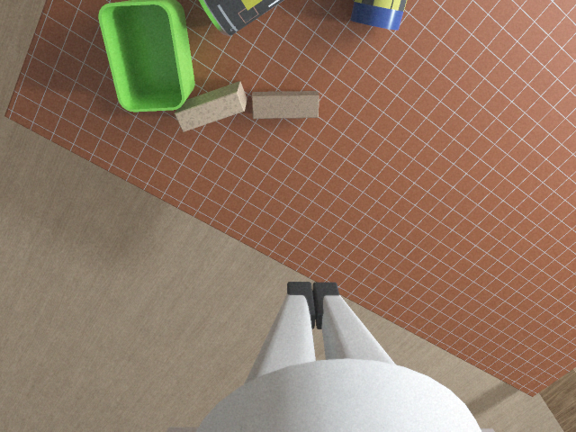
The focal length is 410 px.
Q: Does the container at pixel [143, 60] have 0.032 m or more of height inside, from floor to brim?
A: Yes
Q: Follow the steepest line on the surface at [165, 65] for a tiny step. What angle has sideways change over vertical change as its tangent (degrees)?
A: 90
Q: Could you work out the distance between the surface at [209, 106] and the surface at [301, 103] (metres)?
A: 0.090
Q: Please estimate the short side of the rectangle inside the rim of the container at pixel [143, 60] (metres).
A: 0.053
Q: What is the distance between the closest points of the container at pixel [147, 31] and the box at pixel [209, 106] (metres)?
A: 0.005
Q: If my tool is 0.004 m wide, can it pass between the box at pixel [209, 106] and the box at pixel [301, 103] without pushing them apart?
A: Yes
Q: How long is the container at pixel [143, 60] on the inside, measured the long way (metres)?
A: 0.081
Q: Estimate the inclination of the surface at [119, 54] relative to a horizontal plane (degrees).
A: 90
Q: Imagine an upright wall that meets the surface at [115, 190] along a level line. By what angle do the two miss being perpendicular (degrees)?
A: 0
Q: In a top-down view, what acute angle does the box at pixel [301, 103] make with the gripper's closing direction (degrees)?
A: 2
